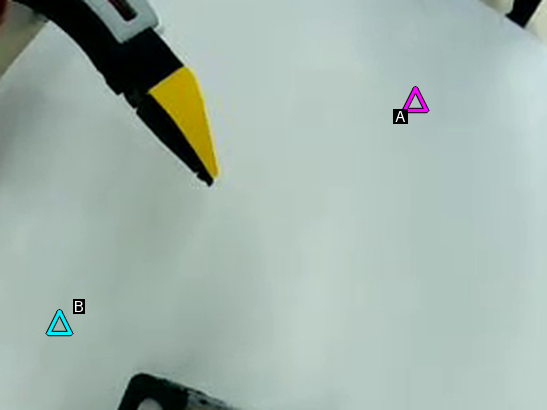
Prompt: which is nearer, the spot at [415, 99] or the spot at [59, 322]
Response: The spot at [59, 322]

